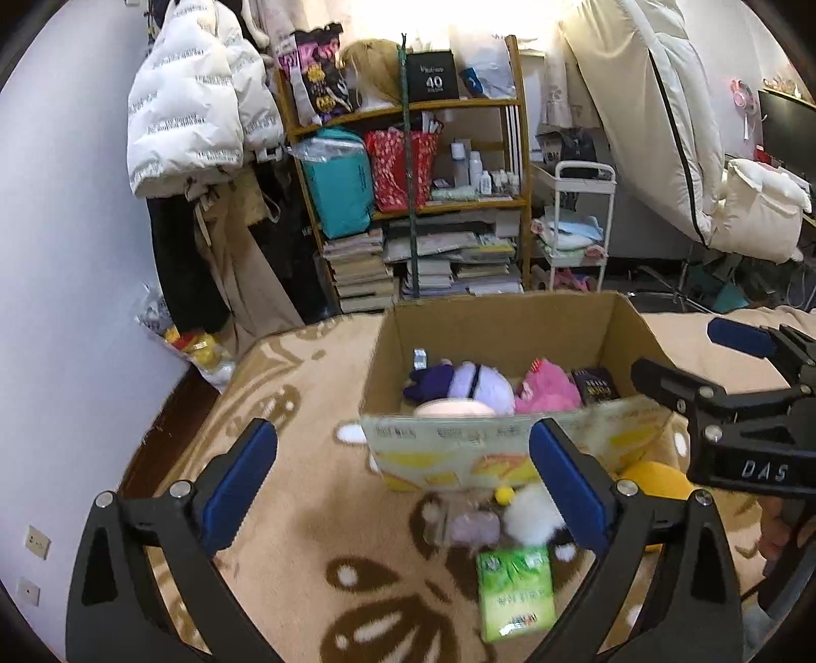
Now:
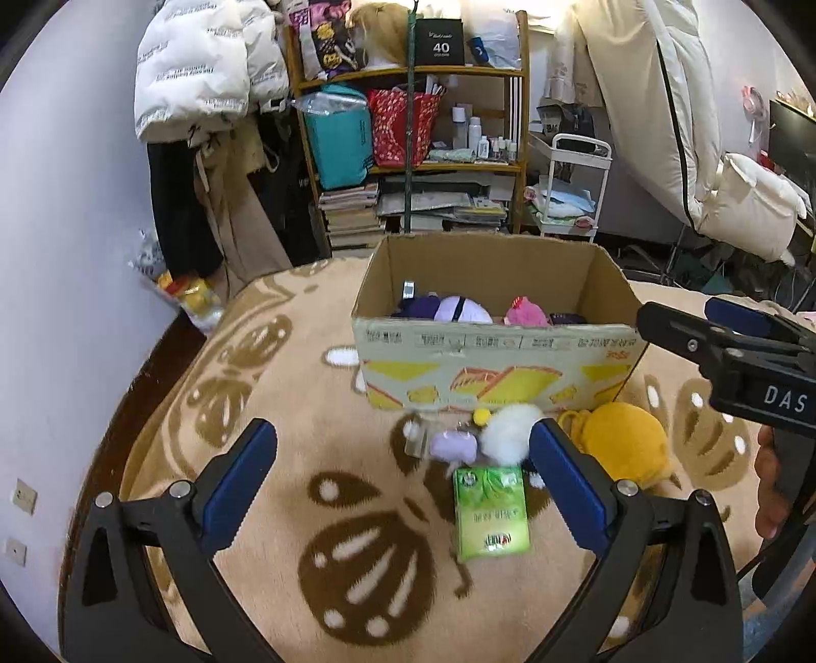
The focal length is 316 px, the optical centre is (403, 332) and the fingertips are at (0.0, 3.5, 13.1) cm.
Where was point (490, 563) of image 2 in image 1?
[515, 643]
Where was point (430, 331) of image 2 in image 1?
[446, 427]
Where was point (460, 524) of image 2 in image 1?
[484, 607]
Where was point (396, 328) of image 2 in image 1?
[409, 425]
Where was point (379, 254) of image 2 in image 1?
[385, 329]
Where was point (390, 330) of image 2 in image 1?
[403, 427]
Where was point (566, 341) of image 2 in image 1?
[591, 419]
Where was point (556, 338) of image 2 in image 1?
[580, 418]
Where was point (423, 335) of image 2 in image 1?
[438, 430]
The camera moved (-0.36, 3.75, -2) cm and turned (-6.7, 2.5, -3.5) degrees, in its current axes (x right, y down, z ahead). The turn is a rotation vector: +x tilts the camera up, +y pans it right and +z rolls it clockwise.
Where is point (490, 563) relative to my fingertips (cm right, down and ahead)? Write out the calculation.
Same point in image 1: (515, 643)
Lens distortion: too large to triangulate
Depth by eye ≈ 18.9 cm
Right of the camera ≈ 6.7 cm
Down from the camera ≈ 17.9 cm
From the fingertips = (right, down, depth) - fingertips = (6.7, 17.9, 18.9) - (0.0, 3.5, 13.1) = (6.7, 14.4, 5.8) cm
Is that point where the fingertips would close? no
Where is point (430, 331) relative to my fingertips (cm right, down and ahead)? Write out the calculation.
Same point in image 1: (446, 427)
Lens distortion: small
With the camera's turn undone = (446, 427) rotated by (6.7, -2.5, 3.5) degrees = (426, 390)
Parallax in y = 390 - 331 = 59 px
Pixels from centre = 390 - 332 = 58 px
Depth = (focal length * move down - pixels from centre * move ahead) / parallax = (316 * 3.75 - 58 * (-2)) / 59 = (1185 - (-116)) / 59 = 1301 / 59 = 22.1 cm
Right of the camera = (x - centre x) * depth / focal length = (430 - 403) * 22.1 / 316 = 1.9 cm
Down from the camera = (y - centre y) * depth / focal length = (331 - 332) * 22.1 / 316 = -0.1 cm
From the fingertips = (right, down, depth) - fingertips = (1.9, -0.1, 22.1) - (0.0, 3.5, 13.1) = (1.9, -3.6, 9.0) cm
Is that point where the fingertips would close? no
